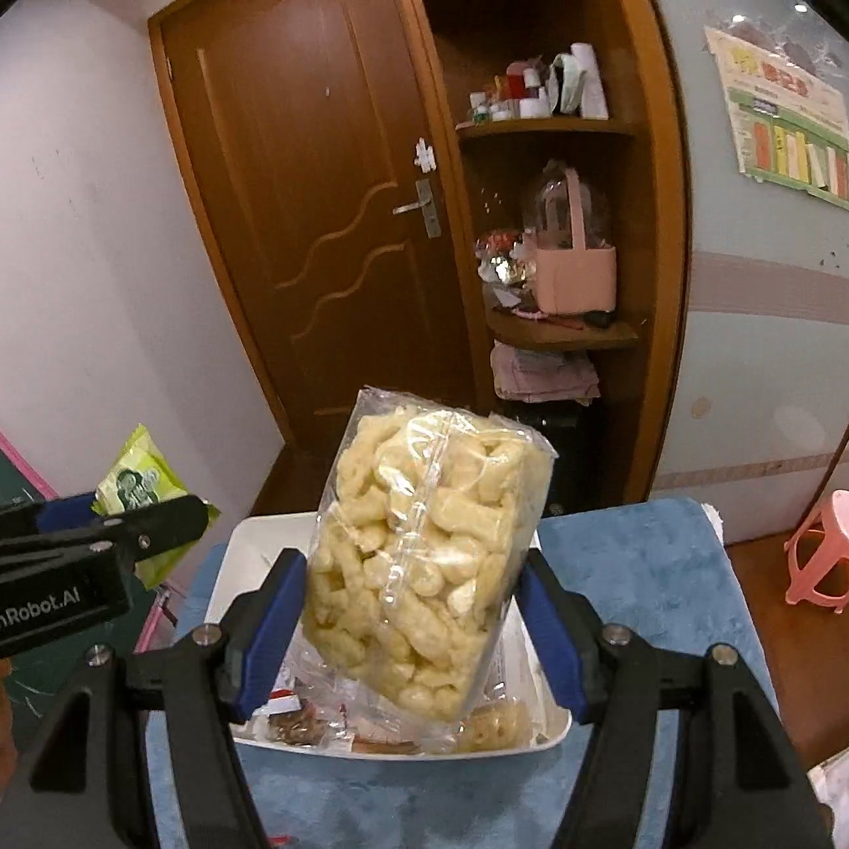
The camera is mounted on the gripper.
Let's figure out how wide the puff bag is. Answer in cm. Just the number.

6.0

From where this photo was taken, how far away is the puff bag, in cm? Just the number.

10.2

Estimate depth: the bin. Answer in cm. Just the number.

38.0

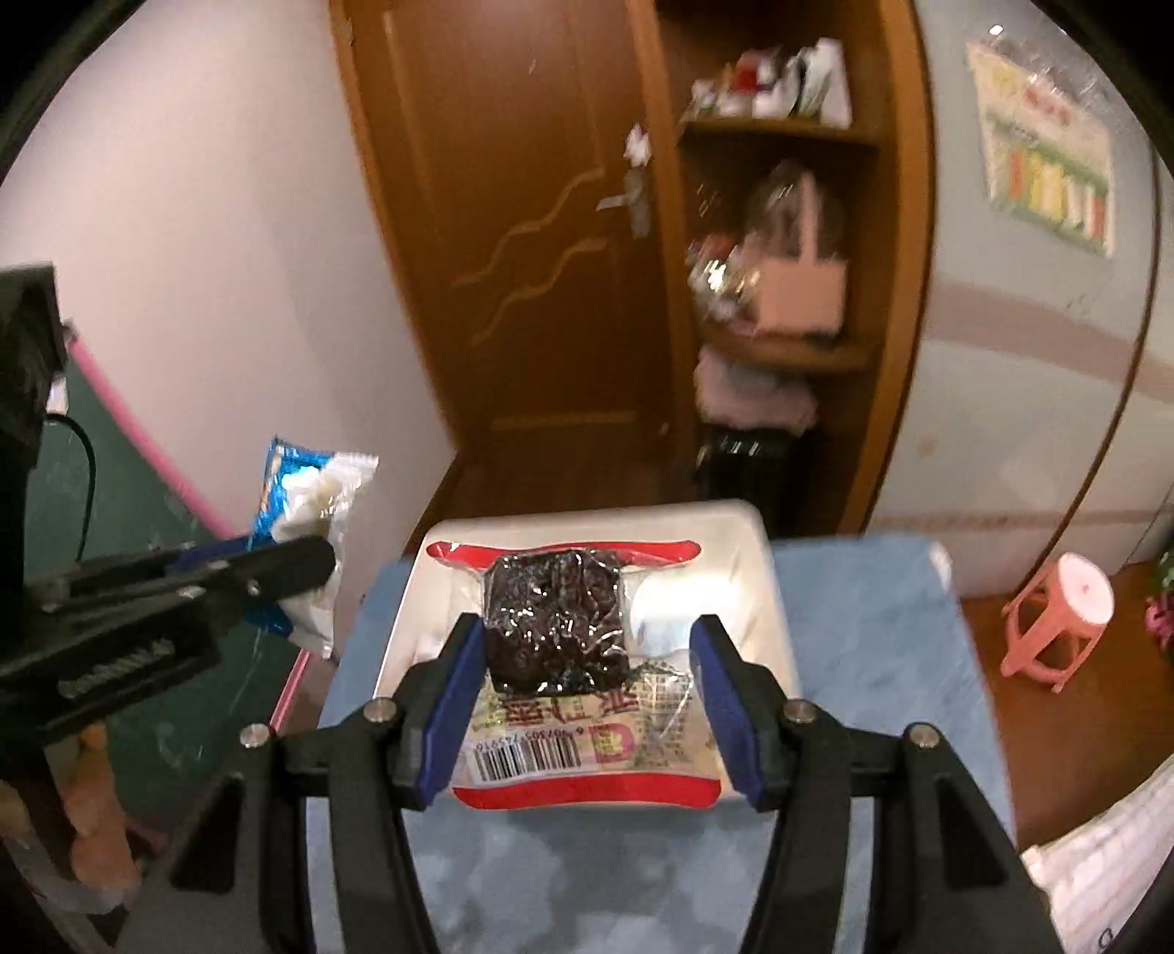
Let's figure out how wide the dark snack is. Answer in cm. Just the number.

3.7

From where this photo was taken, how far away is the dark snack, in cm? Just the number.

11.7

